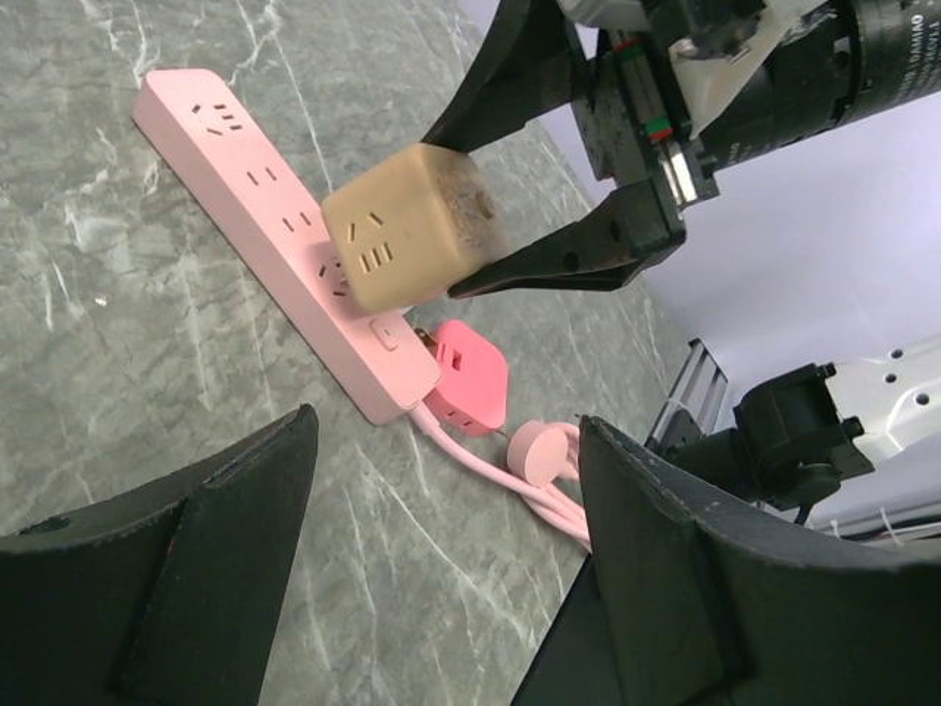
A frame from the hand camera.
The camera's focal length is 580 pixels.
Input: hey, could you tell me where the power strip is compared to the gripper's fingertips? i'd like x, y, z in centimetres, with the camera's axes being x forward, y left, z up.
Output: (12.1, 12.4, 12.9)
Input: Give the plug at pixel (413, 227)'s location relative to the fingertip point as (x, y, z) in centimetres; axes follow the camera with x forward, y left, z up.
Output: (8.3, 1.6, 7.0)
